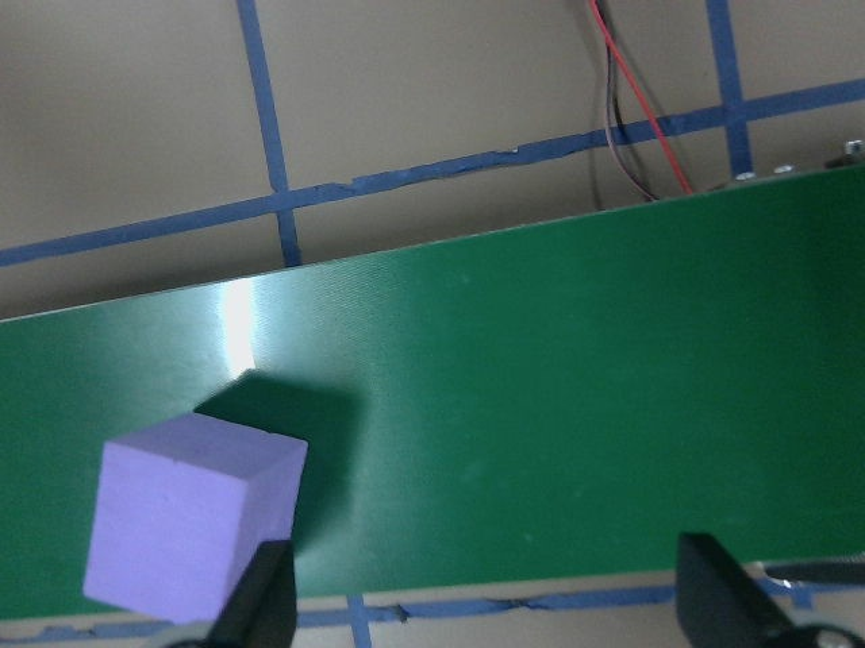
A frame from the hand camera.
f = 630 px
[request] How far should the jaws open to grab the purple block at (x=191, y=519) in cm? Use a full sentence.
[reply] The real-world width of the purple block at (x=191, y=519) is close to 8.0 centimeters.
[request] Identify whichever of the green conveyor belt at (x=541, y=446) and the brown desk at (x=446, y=96) lies farther from the camera. Use a full sentence.
[reply] Of the green conveyor belt at (x=541, y=446) and the brown desk at (x=446, y=96), the one sitting further away is the brown desk.
